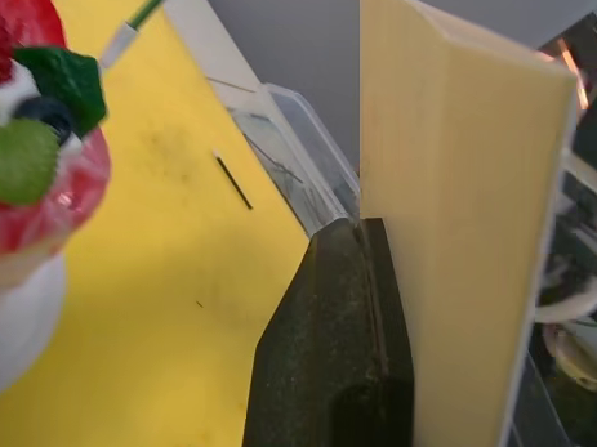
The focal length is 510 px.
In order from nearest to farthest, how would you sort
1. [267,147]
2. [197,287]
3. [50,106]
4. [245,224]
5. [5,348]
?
[50,106], [5,348], [197,287], [245,224], [267,147]

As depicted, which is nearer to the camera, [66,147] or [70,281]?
[66,147]

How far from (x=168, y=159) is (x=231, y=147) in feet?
0.291

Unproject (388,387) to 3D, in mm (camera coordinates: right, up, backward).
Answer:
(10, -18, -58)

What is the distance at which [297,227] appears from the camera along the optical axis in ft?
1.329

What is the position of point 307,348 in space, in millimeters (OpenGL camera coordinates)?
(1, -15, -61)

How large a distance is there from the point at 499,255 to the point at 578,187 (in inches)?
6.98

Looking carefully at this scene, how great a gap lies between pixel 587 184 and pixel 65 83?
7.23 inches

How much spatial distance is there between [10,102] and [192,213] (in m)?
0.178

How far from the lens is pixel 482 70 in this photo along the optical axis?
4.5 cm

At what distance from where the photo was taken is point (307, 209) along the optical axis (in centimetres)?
44.2

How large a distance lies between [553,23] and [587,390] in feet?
2.094

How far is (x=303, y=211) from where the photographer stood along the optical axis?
0.433m

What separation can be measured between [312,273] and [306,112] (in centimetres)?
42.5

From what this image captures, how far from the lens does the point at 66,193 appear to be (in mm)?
130

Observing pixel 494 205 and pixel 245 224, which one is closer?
pixel 494 205

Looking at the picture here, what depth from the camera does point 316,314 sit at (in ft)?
0.210

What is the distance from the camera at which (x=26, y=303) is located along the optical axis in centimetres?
16.6

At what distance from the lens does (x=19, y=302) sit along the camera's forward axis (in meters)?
0.164

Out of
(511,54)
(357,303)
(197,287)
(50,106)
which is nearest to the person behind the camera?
(511,54)

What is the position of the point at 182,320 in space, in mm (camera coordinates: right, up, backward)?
(-52, -44, -237)

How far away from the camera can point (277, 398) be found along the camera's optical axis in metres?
0.059

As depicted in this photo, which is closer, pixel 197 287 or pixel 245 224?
pixel 197 287
